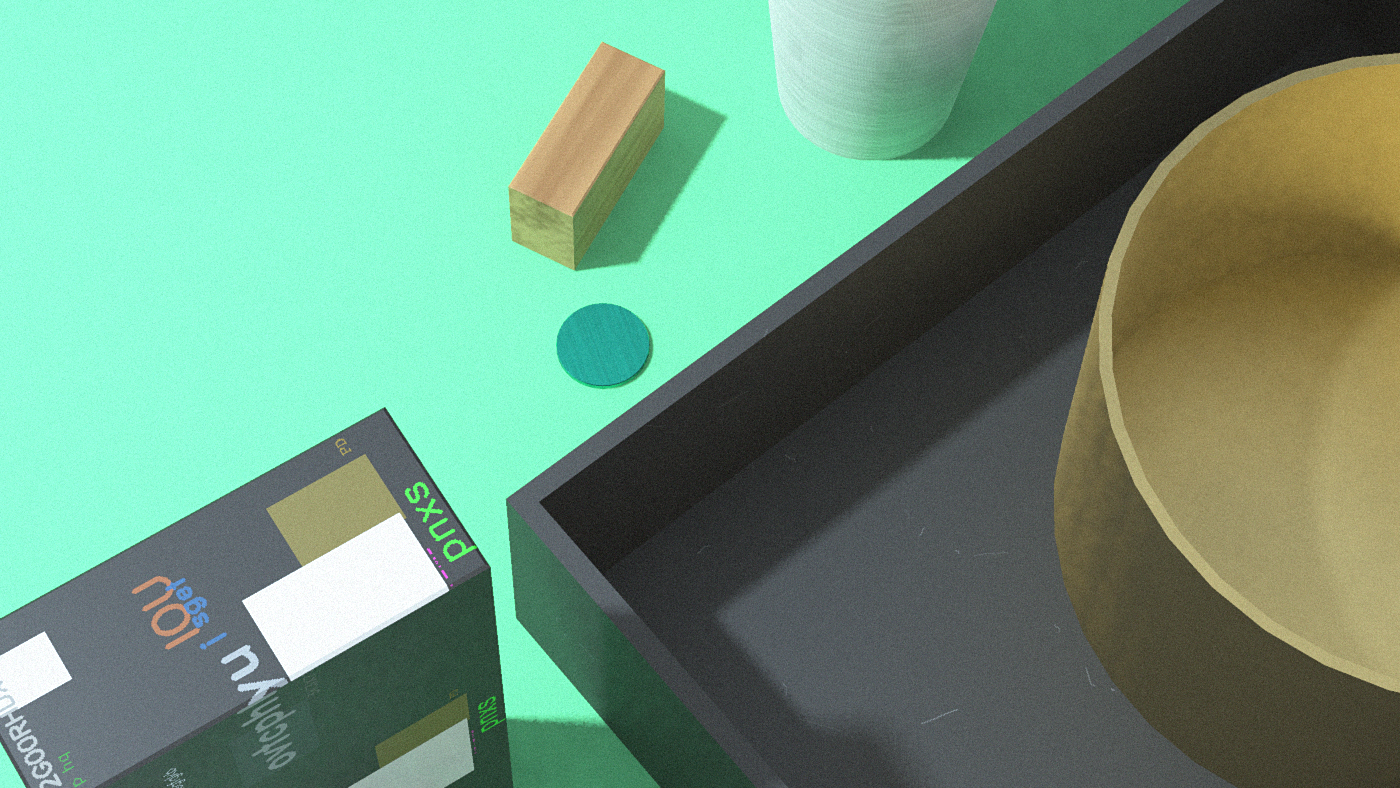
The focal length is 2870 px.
Operator: How far away from the viewer does the spot at pixel [1273, 72] sit?
Robot: 811 mm
Operator: Which is nearest the camera out of the coin at [602, 345] and the spot at pixel [387, 715]?
Robot: the spot at pixel [387, 715]
Operator: distance camera the block at [587, 155]
Robot: 761 mm
Operator: Find the depth of the spot at pixel [1288, 423].
Robot: 758 mm
Operator: Say the depth of the spot at pixel [1009, 721].
Robot: 723 mm
